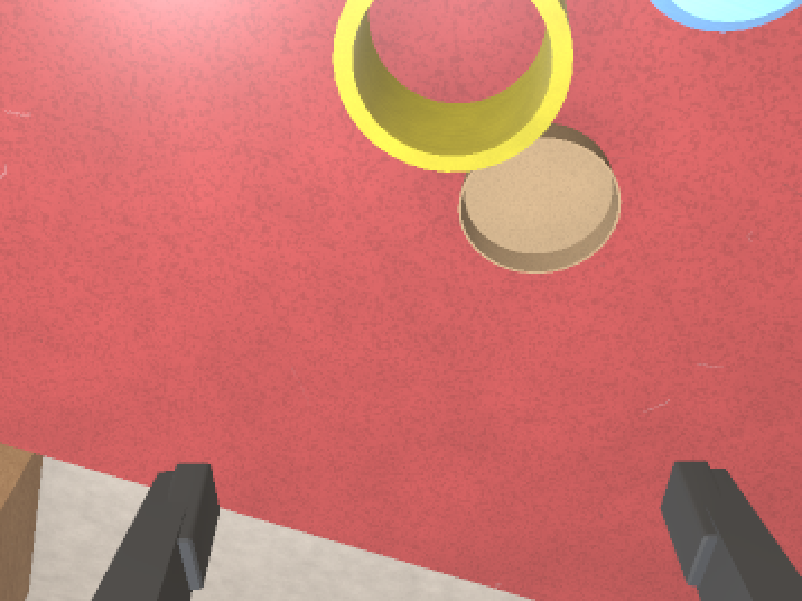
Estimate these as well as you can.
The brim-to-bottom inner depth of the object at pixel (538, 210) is 1.3 cm.
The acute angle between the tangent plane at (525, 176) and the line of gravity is 90 degrees.
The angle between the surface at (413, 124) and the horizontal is 90 degrees.
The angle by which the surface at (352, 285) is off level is 0 degrees.
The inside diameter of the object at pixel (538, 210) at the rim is 7.3 cm.
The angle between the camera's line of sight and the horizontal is 50 degrees.
